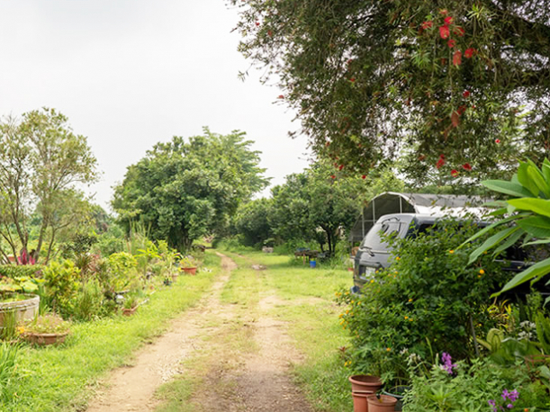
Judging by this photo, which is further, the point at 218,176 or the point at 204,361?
the point at 218,176

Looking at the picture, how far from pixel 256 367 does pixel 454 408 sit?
3305 millimetres

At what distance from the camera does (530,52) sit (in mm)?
4292

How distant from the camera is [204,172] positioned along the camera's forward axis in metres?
19.6

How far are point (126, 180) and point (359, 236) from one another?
1288 cm

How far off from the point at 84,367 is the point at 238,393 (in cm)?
190

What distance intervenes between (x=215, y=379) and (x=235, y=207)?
51.7ft

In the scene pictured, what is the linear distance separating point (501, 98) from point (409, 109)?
1.13 m

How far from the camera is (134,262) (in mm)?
10359

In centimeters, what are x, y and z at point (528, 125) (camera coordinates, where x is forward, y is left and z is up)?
(461, -245, 78)

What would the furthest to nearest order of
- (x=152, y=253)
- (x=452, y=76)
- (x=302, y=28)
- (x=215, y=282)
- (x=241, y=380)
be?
(x=215, y=282) > (x=152, y=253) > (x=241, y=380) > (x=302, y=28) > (x=452, y=76)

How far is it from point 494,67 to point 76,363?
5.36 metres

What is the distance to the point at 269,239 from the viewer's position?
29392 mm

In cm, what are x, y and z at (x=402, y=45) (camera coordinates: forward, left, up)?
(415, -113, 142)

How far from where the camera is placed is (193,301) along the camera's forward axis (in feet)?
35.4

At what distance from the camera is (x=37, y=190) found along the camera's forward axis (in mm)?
10499

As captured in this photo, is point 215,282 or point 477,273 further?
point 215,282

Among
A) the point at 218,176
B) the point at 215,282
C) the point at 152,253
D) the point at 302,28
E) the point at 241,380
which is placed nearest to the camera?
the point at 302,28

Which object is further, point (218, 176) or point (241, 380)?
point (218, 176)

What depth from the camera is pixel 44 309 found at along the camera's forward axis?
7.40 metres

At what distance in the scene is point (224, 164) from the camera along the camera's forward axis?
70.4 ft

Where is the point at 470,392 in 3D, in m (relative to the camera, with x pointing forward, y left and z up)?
(3.13, -1.30, -1.25)

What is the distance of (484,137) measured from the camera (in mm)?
4454
